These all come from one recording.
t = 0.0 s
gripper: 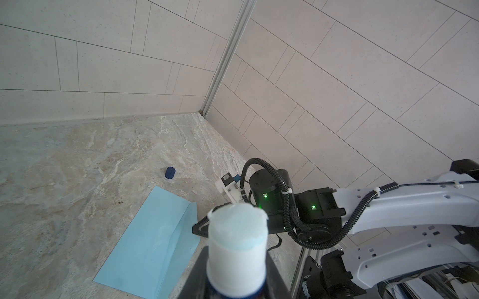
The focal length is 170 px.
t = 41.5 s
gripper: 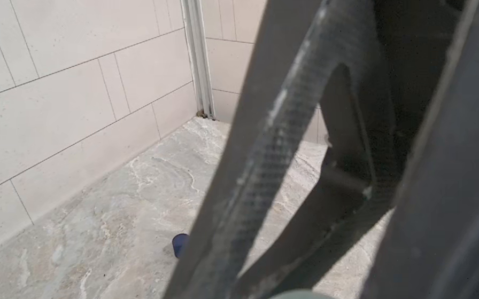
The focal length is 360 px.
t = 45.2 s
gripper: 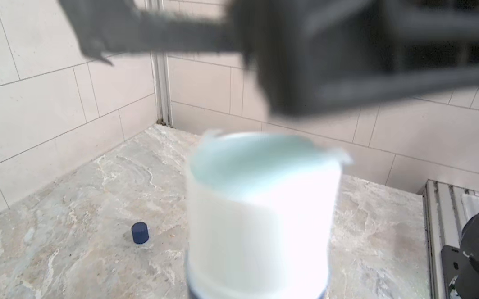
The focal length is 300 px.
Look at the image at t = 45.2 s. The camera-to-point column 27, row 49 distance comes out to 57.2 cm.
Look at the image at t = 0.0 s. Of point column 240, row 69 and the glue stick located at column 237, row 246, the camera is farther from point column 240, row 69.
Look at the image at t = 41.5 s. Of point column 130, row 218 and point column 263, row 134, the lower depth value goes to point column 263, row 134.
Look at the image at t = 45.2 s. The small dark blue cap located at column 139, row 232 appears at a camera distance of 49.0 cm.
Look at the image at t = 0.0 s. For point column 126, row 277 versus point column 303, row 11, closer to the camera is point column 126, row 277.
